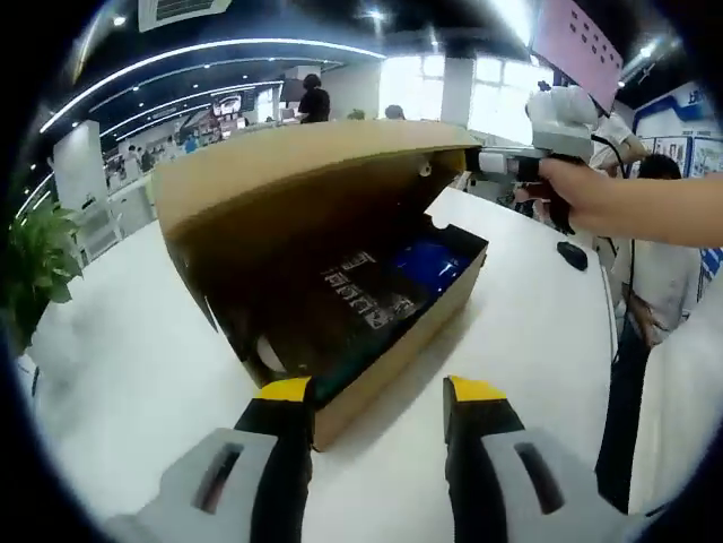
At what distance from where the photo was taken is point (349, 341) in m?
0.193

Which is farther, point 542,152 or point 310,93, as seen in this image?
point 310,93

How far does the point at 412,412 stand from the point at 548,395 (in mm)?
168

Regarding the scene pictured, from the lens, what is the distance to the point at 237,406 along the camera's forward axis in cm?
19.0

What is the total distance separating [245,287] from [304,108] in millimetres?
3099

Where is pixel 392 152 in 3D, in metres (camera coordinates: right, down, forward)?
(0.010, -0.072, 0.125)

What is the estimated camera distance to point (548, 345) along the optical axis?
0.256m

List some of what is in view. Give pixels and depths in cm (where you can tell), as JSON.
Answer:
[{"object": "white table", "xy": [136, 373]}, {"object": "brown cardboard shoe box", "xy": [339, 283], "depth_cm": 24.7}]

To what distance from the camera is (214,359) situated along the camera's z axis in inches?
9.04

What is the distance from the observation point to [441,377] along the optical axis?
23.3cm

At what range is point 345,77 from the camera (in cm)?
444.5

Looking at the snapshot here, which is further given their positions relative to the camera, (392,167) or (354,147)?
(392,167)

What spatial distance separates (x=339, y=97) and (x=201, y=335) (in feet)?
21.364

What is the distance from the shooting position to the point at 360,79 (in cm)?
429.1

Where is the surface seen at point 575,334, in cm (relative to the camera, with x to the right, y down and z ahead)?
(31.4, 9.1, 26.6)

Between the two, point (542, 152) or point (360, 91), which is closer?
point (542, 152)

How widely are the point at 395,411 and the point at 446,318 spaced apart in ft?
0.397

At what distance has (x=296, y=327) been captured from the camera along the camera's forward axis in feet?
0.659
